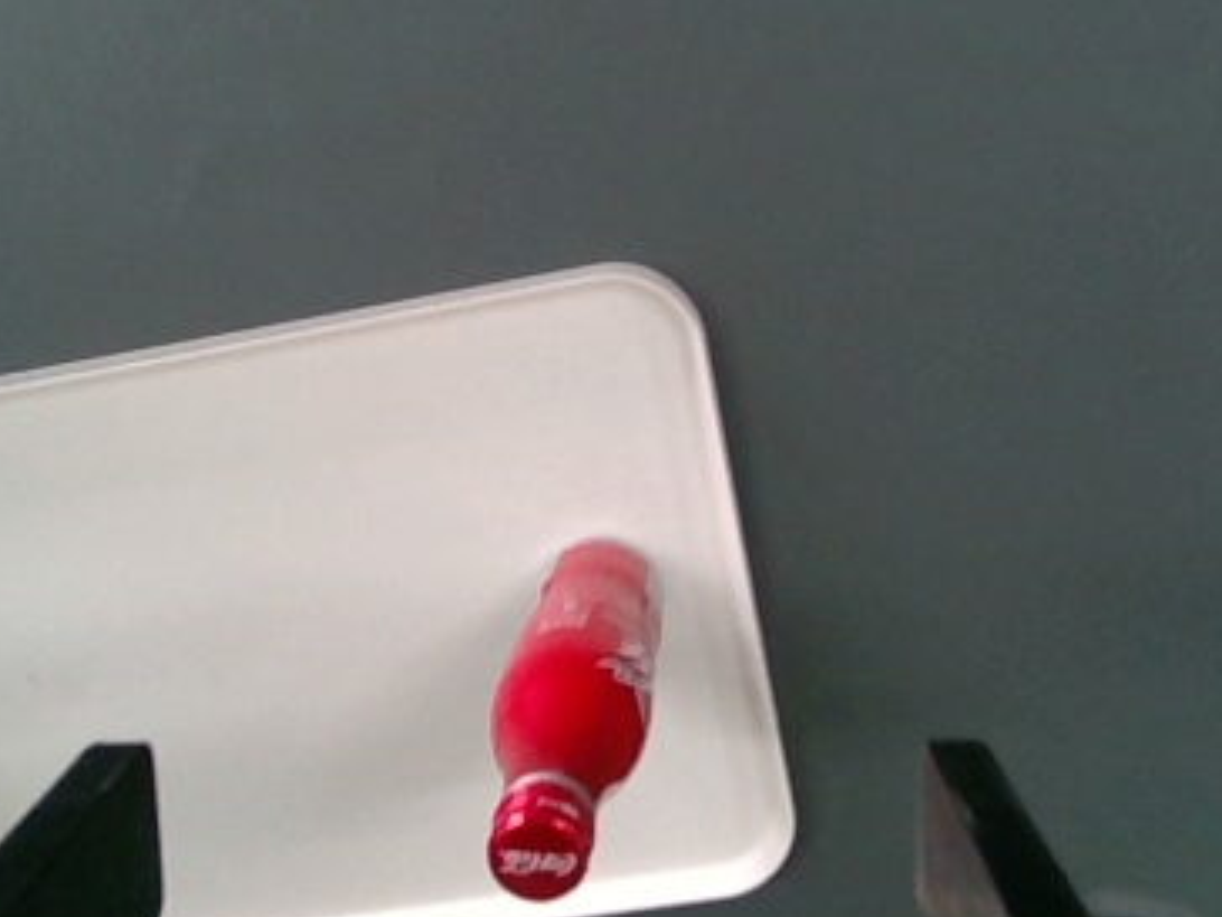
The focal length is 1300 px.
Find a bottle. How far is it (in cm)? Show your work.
Location: (572, 703)
Edge pixels: (496, 710), (646, 731)
Apparent size = √((646 - 496)² + (731 - 710)²) = 151 px
Actual size ≈ 4.5 cm
Depth = focal length × actual size / apparent size = 1300 × 4.5 / 151 = 38.7 cm
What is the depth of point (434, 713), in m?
0.531
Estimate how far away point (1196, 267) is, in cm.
48.4
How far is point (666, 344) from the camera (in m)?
0.500
